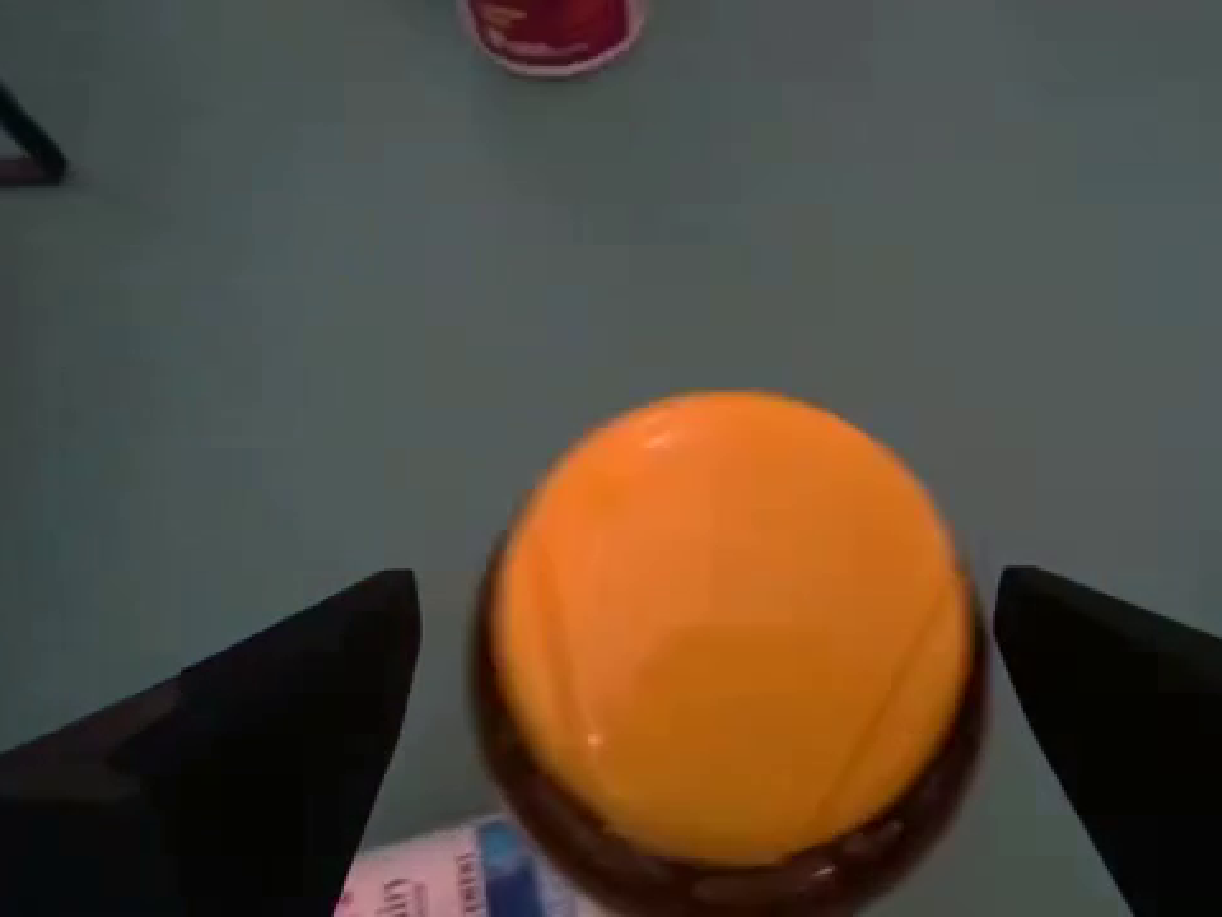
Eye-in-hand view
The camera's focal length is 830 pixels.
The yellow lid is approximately 4.8 centimetres in width.
